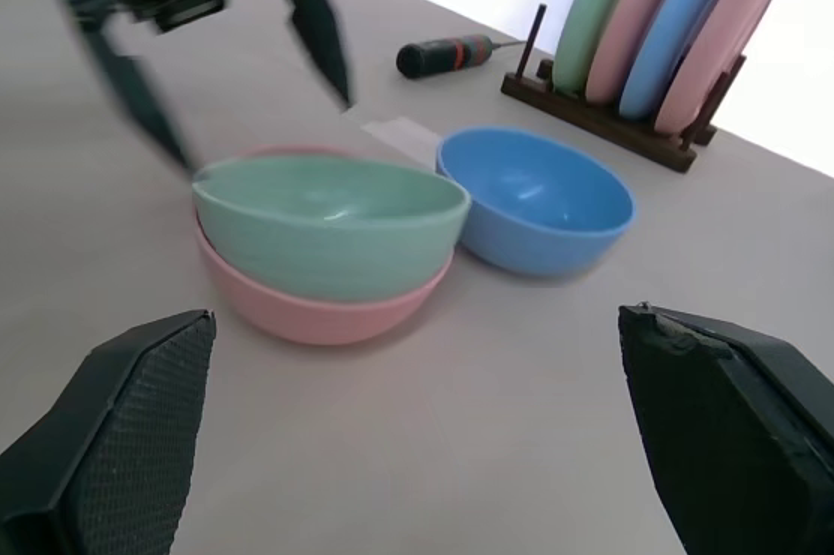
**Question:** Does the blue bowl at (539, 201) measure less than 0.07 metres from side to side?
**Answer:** No.

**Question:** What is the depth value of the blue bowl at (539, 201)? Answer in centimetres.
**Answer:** I'd say 43.1 centimetres.

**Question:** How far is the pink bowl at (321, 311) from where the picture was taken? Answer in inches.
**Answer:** About 10.4 inches.

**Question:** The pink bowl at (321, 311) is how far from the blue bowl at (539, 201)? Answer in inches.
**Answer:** Just about 9.1 inches.

